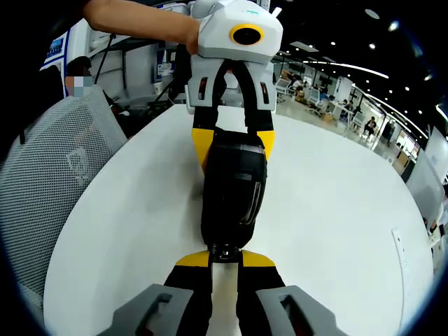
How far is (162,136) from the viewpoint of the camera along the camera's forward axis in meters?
0.278

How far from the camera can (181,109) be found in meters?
0.418

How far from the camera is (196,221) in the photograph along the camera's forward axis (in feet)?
0.499

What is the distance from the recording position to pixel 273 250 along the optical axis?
0.134 meters

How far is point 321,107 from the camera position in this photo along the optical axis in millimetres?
3471

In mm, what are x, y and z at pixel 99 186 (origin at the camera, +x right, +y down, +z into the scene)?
(-194, 11, 166)

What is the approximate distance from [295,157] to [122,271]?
1.050ft

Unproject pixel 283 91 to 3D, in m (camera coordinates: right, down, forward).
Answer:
(1.725, -2.639, 3.664)

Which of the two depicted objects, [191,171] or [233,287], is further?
[191,171]

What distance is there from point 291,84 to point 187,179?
5.347 meters

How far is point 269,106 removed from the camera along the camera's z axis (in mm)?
137

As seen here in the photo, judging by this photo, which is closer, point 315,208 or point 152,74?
point 315,208

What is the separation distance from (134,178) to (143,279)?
0.142m

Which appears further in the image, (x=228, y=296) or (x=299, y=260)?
(x=299, y=260)

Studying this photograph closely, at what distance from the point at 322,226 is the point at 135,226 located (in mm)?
227

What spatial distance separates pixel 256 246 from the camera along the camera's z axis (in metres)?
0.137

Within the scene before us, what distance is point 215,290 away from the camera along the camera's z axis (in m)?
0.102
